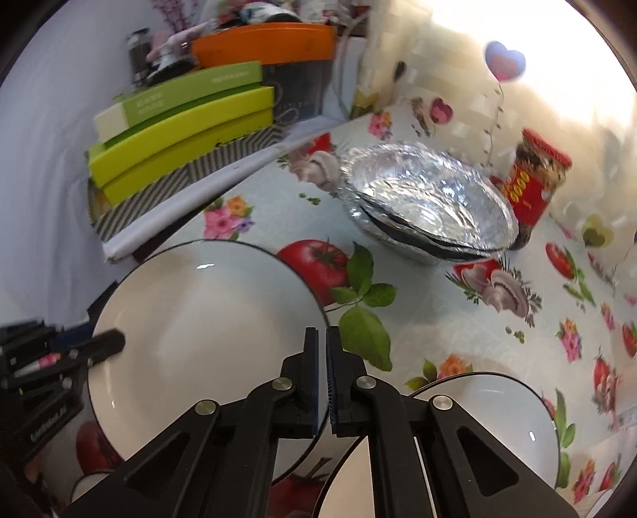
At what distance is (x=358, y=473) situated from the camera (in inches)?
3.74

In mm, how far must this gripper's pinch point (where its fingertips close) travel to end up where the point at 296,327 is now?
27

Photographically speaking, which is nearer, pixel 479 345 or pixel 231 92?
pixel 479 345

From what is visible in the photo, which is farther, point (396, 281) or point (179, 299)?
point (396, 281)

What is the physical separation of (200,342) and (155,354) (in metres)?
0.039

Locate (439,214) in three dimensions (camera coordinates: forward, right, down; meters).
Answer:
(0.245, 0.135, -0.063)

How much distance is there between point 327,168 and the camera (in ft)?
0.912

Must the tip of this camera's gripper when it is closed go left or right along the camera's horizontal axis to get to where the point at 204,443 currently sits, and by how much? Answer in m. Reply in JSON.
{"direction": "left", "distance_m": 0.032}

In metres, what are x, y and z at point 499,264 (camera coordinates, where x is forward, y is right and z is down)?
(0.208, 0.193, -0.007)

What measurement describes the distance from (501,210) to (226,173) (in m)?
0.348

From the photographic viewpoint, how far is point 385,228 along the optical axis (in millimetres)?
168

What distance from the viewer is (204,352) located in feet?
0.498

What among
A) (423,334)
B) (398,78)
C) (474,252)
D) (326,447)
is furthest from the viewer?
(398,78)

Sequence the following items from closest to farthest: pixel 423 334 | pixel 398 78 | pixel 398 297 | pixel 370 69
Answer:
pixel 423 334 < pixel 398 297 < pixel 370 69 < pixel 398 78

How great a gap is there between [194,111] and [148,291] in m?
0.229

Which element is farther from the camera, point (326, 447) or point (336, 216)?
point (336, 216)

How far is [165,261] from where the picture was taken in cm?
16.2

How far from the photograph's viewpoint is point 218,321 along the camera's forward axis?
6.46 inches

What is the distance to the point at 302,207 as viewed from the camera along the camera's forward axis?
25.0 cm

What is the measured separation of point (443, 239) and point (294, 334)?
0.114 meters

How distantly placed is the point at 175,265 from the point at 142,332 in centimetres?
5.9

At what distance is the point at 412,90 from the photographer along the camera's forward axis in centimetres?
31.0

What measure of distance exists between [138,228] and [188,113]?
0.514ft

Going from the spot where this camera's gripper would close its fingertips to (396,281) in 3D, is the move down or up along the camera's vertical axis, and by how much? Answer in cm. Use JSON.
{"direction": "up", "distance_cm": 2.8}

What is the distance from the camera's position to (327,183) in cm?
27.3

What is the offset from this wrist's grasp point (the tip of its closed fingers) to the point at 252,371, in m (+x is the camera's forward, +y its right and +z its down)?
(0.018, -0.044, 0.029)

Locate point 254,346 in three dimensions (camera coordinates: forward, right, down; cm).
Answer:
(15.6, -4.2, 5.1)
